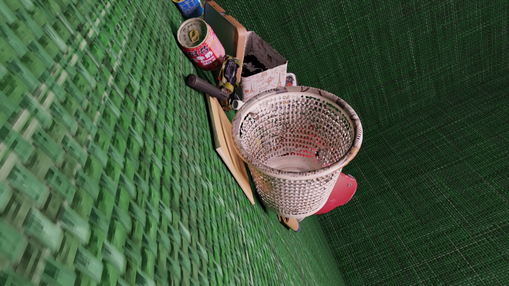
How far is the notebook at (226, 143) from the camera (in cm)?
67.7
